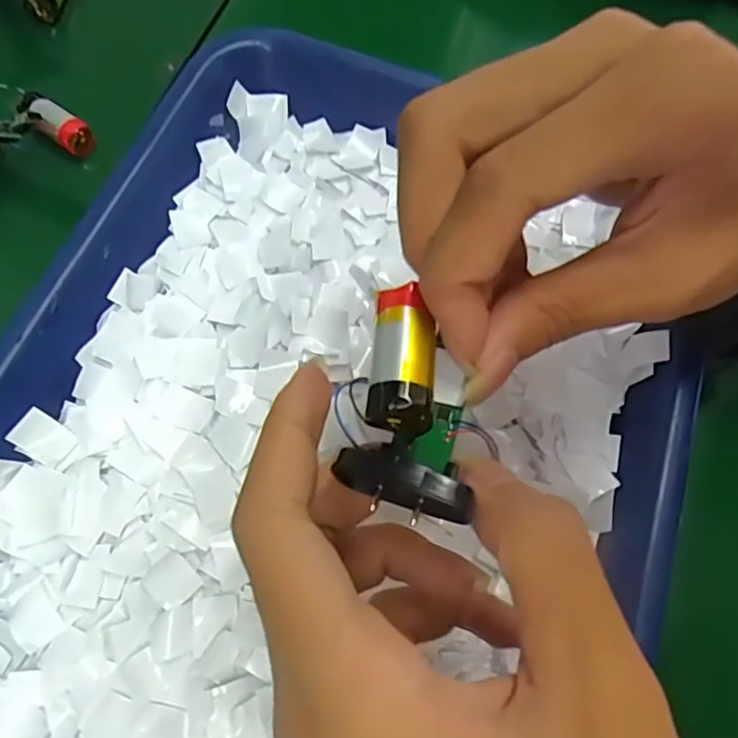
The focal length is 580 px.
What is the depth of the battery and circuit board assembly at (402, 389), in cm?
13.8
